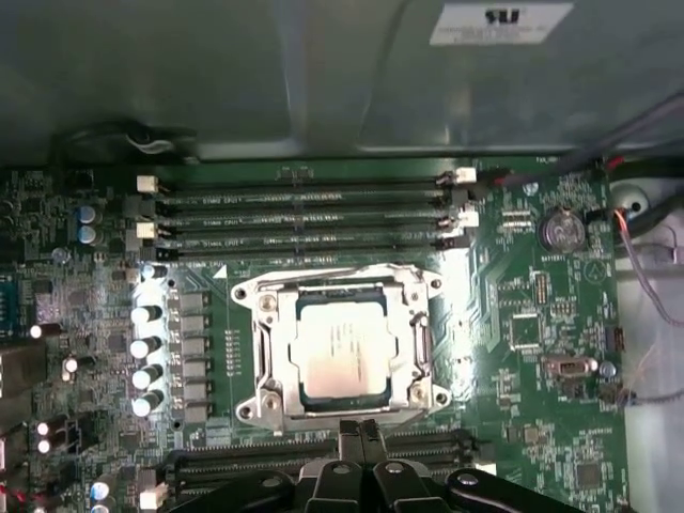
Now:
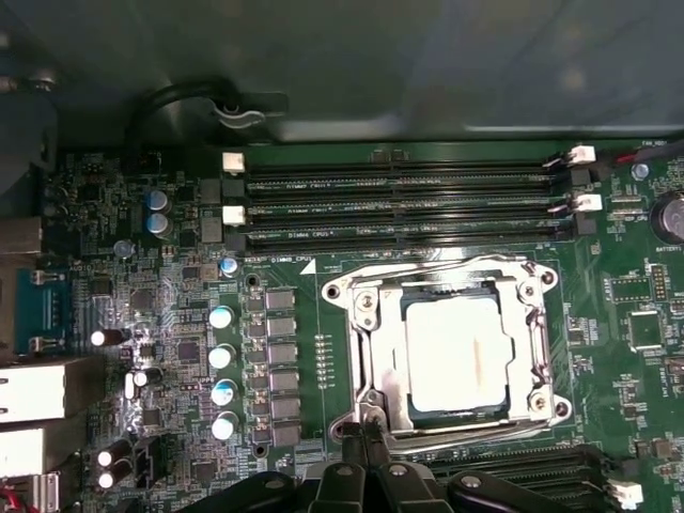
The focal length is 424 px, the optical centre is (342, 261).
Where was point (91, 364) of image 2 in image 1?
[33, 352]
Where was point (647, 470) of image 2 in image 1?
[514, 452]
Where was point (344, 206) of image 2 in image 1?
[253, 219]
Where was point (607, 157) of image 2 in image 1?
[485, 178]
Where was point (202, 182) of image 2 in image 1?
[128, 197]
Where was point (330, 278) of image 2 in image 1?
[238, 282]
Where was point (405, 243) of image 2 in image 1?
[307, 251]
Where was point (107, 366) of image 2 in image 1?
[48, 353]
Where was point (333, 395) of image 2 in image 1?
[240, 382]
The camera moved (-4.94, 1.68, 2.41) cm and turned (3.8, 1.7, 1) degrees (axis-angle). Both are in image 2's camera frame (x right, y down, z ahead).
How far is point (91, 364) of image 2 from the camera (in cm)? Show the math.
Match in image 1: (33, 352)
Lens distortion: small
Corrected for the turn = (33, 352) rotated by (-3.8, -1.7, -1) degrees = (10, 390)
Disparity in x = 10 - 91 = -81 px
Pixels from centre = 10 - 342 = -332 px
Depth = (focal length · move right - pixels from centre · move ahead) / disparity = (424 · (-4.94) - (-332) · 2.41) / (-81) = (-2094.56 - (-800.12)) / (-81) = -1294.44 / (-81) = 16.0 cm
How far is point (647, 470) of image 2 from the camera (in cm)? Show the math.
Match in image 1: (514, 452)
Lens distortion: small
Corrected for the turn = (514, 452) rotated by (-3.8, -1.7, -1) degrees = (508, 481)
Disparity in x = 508 - 647 = -139 px
Pixels from centre = 508 - 342 = 166 px
Depth = (focal length · move right - pixels from centre · move ahead) / disparity = (424 · (-4.94) - 166 · 2.41) / (-139) = (-2094.56 - 400.06) / (-139) = -2494.62 / (-139) = 17.9 cm
